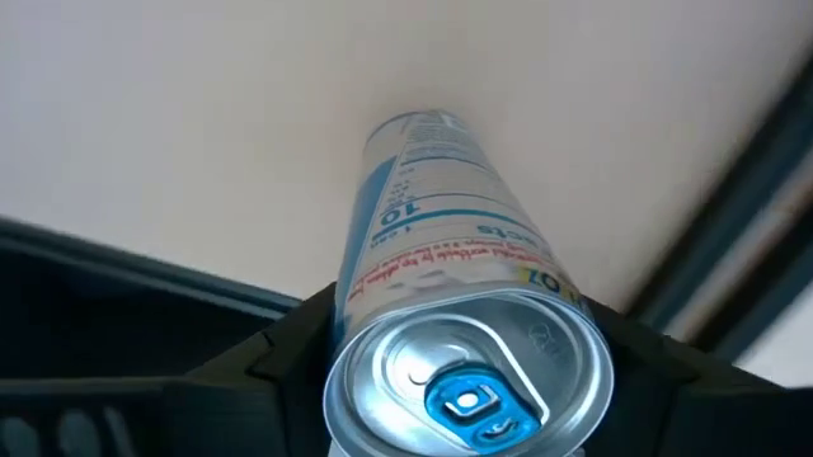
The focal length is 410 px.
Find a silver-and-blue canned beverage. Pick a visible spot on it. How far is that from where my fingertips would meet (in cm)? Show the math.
Where the fingertips would meet: pixel (452, 300), depth ~ 10.9 cm
Silver-and-blue canned beverage: pixel (473, 370), depth ~ 6.9 cm
Forward = object depth - fingertip depth = 6.9 - 10.9 = -4.0 cm
Right of the fingertips ~ 0.0 cm
Down from the fingertips ~ 0.5 cm
Distance = sqrt(forward**2 + right**2 + down**2) = sqrt((-4.0)**2 + 0.0**2 + 0.5**2) = 4.0 cm
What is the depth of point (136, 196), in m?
0.20
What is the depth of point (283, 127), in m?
0.19
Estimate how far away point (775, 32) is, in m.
0.16
